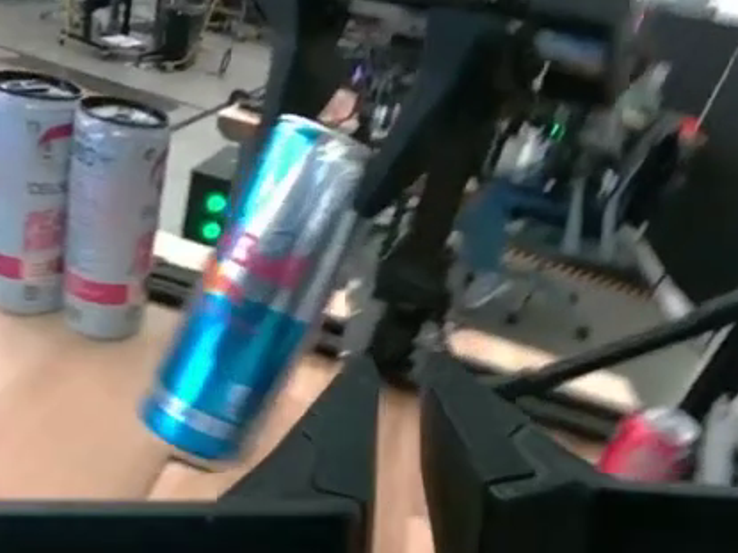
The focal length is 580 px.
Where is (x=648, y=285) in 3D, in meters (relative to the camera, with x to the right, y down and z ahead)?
(1.679, 0.055, 3.572)

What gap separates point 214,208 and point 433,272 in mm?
1776

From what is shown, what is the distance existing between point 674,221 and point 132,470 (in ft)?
13.349

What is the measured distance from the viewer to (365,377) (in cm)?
9.5

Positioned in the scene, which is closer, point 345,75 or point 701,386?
point 345,75

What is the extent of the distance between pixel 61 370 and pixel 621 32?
1.152 feet

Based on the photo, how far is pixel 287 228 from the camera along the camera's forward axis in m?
0.212

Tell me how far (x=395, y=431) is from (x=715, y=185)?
405.6 cm

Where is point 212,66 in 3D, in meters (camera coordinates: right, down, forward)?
(-1.516, -2.025, 5.498)

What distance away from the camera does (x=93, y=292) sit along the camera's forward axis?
1.220ft

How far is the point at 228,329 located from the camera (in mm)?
211

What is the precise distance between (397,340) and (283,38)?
473 millimetres

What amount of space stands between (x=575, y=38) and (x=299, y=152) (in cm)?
10.4

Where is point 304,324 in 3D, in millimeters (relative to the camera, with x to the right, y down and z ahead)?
(-25, 19, 224)

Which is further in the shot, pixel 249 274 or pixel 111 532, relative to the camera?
pixel 249 274

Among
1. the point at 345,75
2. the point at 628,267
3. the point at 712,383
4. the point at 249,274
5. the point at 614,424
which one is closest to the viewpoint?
the point at 249,274

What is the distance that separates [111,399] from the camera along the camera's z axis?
34.6 centimetres

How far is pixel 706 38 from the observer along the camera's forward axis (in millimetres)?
3930

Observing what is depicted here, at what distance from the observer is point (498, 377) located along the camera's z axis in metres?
0.733

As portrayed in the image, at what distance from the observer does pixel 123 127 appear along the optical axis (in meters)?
0.330

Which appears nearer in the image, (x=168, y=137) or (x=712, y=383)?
(x=168, y=137)

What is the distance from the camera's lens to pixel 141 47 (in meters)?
5.108

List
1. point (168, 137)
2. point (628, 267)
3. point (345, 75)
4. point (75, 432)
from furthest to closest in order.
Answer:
1. point (628, 267)
2. point (168, 137)
3. point (75, 432)
4. point (345, 75)
